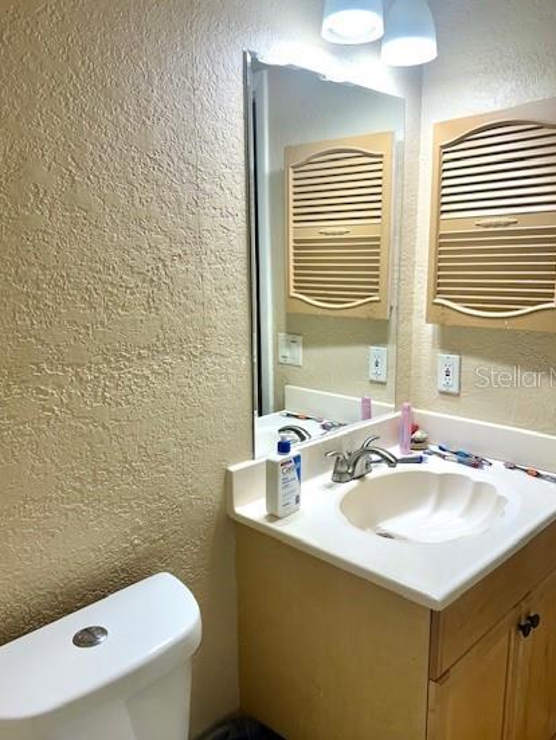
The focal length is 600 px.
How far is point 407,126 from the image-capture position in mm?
1789

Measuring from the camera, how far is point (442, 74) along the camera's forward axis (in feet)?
5.71

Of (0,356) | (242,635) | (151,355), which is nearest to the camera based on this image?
(0,356)

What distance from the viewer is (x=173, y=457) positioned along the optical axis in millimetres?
1323

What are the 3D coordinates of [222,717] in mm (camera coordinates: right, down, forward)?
(-143, 892, 1525)

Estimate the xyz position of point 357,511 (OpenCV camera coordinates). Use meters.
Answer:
(0.21, 0.37, 1.56)

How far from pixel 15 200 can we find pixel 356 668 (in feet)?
3.68

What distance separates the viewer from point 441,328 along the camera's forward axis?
1.83 metres

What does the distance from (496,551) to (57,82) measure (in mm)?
1201

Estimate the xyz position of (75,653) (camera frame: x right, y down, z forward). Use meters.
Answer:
(-0.34, 0.47, 0.99)

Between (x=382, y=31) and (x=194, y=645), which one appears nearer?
(x=194, y=645)

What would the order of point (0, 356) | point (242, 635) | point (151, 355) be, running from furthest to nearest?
point (242, 635)
point (151, 355)
point (0, 356)

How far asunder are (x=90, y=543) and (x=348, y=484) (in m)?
0.68

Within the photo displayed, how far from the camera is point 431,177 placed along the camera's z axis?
5.62 feet

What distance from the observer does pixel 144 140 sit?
3.87ft

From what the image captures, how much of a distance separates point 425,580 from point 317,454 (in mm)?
571

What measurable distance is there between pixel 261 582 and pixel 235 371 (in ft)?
1.68

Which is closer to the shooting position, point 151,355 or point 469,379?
point 151,355

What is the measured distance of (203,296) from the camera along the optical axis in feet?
4.35

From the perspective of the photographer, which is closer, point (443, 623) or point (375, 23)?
point (443, 623)

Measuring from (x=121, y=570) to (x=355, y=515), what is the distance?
0.60 m

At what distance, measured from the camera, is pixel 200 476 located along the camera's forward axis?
138cm

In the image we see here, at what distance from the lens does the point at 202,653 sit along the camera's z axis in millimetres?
1452
